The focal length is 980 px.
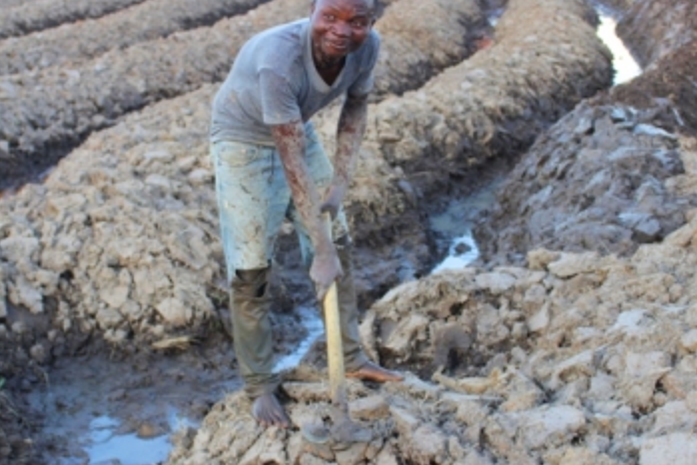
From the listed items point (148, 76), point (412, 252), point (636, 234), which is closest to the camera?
point (636, 234)

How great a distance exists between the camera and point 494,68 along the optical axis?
10.5 metres

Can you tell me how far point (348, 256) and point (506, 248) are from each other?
3137 millimetres

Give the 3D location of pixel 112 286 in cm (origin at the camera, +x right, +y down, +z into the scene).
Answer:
(-148, 34, 611)

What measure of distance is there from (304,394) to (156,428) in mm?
1287

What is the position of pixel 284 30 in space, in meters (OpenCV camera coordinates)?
(-0.23, -0.74, 3.60)

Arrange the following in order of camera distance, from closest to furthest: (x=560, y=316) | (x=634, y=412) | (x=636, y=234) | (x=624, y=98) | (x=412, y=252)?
(x=634, y=412)
(x=560, y=316)
(x=636, y=234)
(x=412, y=252)
(x=624, y=98)

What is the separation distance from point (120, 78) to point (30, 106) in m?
1.39

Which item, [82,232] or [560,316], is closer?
[560,316]

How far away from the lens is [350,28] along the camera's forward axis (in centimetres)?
350

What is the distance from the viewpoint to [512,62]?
10.9 meters

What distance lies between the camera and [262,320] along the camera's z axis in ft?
13.5

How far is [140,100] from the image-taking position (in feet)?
36.4

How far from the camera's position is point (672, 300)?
195 inches

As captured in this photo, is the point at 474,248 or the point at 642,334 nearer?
the point at 642,334

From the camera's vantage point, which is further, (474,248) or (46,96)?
(46,96)

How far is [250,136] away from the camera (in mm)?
3829

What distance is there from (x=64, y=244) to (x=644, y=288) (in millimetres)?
3540

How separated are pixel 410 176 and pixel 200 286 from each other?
266 centimetres

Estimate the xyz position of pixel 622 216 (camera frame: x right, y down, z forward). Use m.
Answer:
(1.74, -0.10, 6.29)

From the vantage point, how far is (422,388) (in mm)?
4351

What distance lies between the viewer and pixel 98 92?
10761 millimetres

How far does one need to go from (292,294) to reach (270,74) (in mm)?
3296
